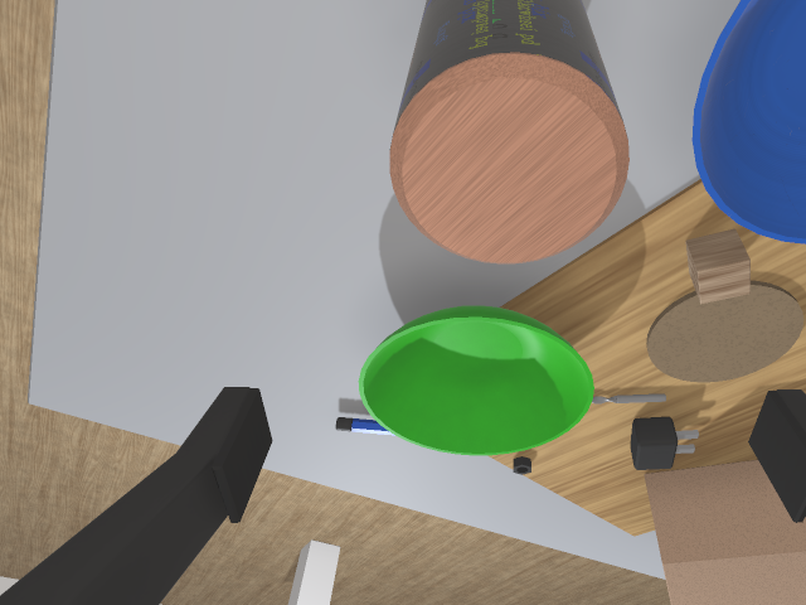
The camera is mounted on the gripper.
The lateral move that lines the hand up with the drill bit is 0.111 metres right.
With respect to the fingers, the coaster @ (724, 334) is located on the right.
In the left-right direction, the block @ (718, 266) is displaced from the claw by 0.122 metres right.
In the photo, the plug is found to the right of the gripper.
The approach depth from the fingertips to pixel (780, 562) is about 0.178 metres.
